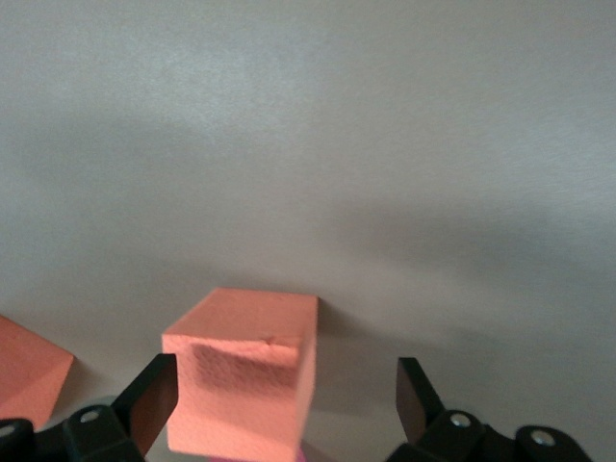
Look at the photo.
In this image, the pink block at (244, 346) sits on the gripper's left.
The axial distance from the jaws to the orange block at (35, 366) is 2 inches.
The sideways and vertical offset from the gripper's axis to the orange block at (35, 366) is 6 inches left and 1 inch down.
